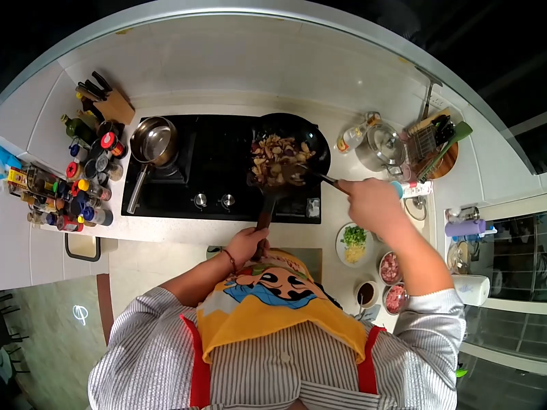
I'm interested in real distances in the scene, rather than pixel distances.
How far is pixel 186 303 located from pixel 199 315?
146mm

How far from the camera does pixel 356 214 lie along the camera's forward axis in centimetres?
34.4

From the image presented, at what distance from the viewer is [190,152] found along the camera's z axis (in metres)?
0.742

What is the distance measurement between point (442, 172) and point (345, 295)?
728 mm

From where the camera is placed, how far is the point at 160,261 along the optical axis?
4.578ft

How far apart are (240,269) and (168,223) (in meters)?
0.399

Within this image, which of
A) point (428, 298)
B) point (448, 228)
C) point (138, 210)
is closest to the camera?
point (428, 298)

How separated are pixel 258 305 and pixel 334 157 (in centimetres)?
80.1

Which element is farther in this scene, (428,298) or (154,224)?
(154,224)

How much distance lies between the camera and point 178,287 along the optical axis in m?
0.388

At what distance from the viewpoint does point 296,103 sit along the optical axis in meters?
0.854

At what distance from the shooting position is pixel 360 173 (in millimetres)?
918

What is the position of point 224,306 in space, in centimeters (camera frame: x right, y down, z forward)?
(-7.4, 14.9, 28.0)

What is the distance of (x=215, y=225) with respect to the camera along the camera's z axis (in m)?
0.719

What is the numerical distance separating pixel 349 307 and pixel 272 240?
42.1 cm

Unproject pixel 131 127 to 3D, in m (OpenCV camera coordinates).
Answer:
(-0.630, -0.355, 0.742)

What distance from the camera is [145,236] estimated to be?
0.684m

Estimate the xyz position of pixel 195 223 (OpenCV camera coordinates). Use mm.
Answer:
(-278, 64, 717)

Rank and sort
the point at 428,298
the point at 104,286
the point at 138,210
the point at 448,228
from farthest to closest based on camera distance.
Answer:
1. the point at 104,286
2. the point at 448,228
3. the point at 138,210
4. the point at 428,298

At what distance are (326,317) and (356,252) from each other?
0.603 meters

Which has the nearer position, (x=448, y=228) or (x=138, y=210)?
(x=138, y=210)

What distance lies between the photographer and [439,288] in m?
0.277
